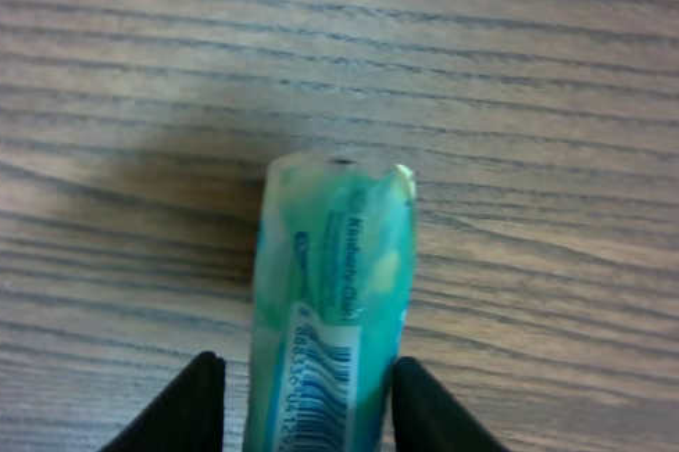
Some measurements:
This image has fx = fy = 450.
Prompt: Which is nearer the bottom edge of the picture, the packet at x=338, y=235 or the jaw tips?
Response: The jaw tips are nearer the bottom of the picture than the packet at x=338, y=235.

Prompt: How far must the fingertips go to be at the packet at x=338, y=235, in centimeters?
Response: Distance from the claw tips to the packet at x=338, y=235 is estimated at 3.4 cm.

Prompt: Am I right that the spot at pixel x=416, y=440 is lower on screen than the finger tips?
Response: Yes.

